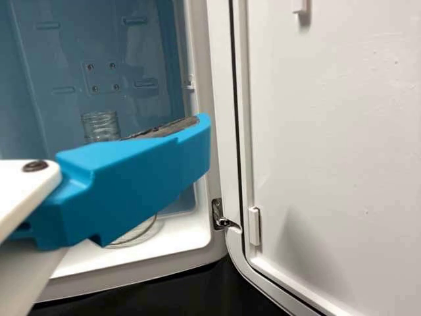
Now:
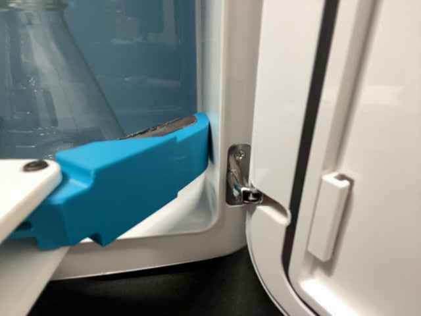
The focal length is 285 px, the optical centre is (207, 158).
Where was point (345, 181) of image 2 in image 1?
[256, 209]
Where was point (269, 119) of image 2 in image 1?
[227, 186]
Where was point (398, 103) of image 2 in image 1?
[264, 180]
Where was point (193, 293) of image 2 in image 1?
[202, 281]
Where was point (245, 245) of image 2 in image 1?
[226, 253]
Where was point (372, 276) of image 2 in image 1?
[273, 247]
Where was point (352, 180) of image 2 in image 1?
[259, 209]
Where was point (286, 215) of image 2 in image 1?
[240, 229]
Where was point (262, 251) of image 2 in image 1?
[234, 250]
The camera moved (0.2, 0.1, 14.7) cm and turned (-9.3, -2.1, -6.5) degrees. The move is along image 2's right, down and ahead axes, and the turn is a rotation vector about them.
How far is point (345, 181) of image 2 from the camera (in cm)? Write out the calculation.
In image 1: (256, 209)
Lens distortion: small
Corrected for the turn = (256, 209) rotated by (9.3, 2.1, 6.5) degrees = (262, 168)
Disparity in x = 262 - 345 = -83 px
Pixels from centre = 262 - 207 = 55 px
Depth = (focal length · move right - pixels from centre · move ahead) / disparity = (285 · 0.2 - 55 · 14.7) / (-83) = (57 - 808.5) / (-83) = -751.5 / (-83) = 9.1 cm
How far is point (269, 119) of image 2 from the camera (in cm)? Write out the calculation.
In image 1: (227, 186)
Lens distortion: small
Corrected for the turn = (227, 186) rotated by (9.3, 2.1, 6.5) degrees = (237, 142)
Disparity in x = 237 - 269 = -32 px
Pixels from centre = 237 - 207 = 30 px
Depth = (focal length · move right - pixels from centre · move ahead) / disparity = (285 · 0.2 - 30 · 14.7) / (-32) = (57 - 441) / (-32) = -384 / (-32) = 12.0 cm
